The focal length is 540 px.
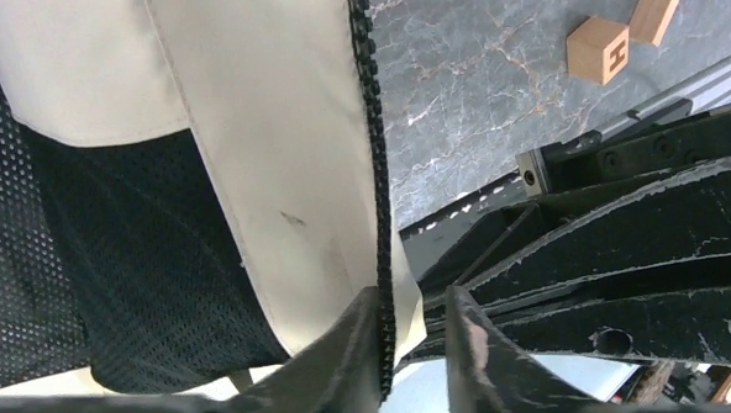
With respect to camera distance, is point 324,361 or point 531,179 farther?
point 531,179

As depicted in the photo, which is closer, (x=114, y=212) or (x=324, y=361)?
(x=324, y=361)

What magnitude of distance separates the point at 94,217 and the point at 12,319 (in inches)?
1.90

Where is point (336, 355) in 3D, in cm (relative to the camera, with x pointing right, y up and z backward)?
(-0.5, -2.6, -9.2)

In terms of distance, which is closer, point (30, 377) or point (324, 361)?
point (324, 361)

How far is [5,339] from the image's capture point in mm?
203

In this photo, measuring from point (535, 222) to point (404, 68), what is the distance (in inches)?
4.97

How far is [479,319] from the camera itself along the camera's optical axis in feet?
0.358

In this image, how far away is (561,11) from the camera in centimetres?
33.6

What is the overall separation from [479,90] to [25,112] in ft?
0.745

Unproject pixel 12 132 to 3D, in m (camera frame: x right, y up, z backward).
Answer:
(-0.110, 0.023, -0.179)

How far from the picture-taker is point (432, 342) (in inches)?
6.44

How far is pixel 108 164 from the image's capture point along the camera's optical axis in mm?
191

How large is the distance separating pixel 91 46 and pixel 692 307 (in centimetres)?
18.7

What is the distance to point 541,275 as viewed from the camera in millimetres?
145

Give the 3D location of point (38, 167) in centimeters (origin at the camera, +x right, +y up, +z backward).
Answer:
(-10.6, 1.3, -18.6)

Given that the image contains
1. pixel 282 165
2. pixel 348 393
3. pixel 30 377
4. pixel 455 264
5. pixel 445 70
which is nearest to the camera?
pixel 348 393

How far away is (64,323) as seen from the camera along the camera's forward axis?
0.214m

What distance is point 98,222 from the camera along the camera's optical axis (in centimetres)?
19.9

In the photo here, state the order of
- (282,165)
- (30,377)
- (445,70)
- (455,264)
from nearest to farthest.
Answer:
(282,165)
(455,264)
(30,377)
(445,70)

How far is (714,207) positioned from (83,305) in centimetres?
21.3

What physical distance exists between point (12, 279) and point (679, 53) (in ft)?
1.765

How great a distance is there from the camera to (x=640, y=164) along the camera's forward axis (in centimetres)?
14.8
